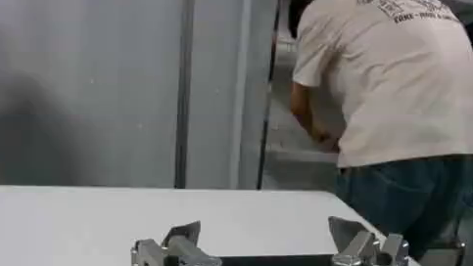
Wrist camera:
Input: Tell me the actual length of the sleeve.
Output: 19.2 centimeters
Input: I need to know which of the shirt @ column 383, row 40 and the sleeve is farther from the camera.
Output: the sleeve
